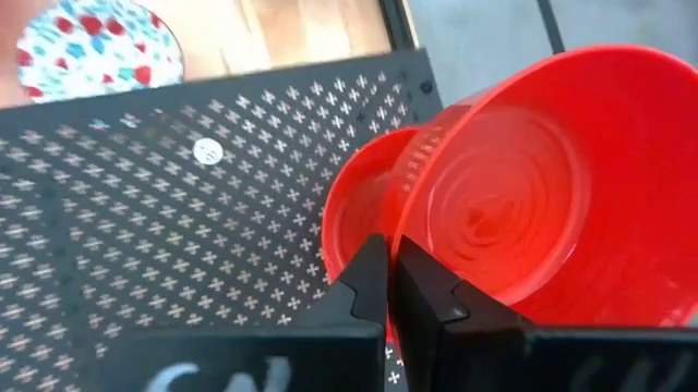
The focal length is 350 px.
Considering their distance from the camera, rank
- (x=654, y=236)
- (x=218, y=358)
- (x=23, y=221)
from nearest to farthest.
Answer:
(x=218, y=358) < (x=654, y=236) < (x=23, y=221)

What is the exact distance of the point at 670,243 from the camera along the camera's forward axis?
132 millimetres

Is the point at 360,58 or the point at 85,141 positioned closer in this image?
the point at 85,141

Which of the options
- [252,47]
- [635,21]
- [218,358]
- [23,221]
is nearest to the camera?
[218,358]

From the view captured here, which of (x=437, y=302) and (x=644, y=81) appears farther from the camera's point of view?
(x=644, y=81)

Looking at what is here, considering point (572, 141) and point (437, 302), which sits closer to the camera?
point (437, 302)

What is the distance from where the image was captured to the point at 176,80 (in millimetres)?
318

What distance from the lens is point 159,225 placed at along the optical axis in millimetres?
203

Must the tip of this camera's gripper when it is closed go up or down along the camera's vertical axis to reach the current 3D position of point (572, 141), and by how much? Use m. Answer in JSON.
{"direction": "up", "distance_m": 0.040}

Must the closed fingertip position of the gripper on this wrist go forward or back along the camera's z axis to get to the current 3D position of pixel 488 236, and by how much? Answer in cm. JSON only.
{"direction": "forward", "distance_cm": 4.1}

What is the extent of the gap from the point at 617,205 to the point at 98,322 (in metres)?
0.259

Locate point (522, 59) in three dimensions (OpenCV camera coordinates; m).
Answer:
(0.779, -0.604, 1.545)

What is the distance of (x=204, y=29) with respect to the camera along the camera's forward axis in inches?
14.70

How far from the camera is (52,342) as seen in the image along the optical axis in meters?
0.183

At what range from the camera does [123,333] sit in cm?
19.2

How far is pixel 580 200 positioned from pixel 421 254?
0.337ft

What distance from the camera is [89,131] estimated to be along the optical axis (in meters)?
0.198

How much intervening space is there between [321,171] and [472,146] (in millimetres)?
118

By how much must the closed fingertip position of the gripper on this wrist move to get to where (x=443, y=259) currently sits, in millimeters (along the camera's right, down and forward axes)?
(29, 8, 36)

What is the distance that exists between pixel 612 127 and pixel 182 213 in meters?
0.214

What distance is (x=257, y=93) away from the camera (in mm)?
226

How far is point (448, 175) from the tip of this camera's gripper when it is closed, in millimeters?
47

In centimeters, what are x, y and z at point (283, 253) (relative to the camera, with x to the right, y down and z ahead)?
(-4.0, 3.6, 22.0)

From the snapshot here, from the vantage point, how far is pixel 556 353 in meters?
0.034

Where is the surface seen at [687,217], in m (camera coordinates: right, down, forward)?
(0.125, 0.008, 0.128)

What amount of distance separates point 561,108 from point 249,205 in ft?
0.556

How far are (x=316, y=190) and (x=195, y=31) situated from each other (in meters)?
0.263
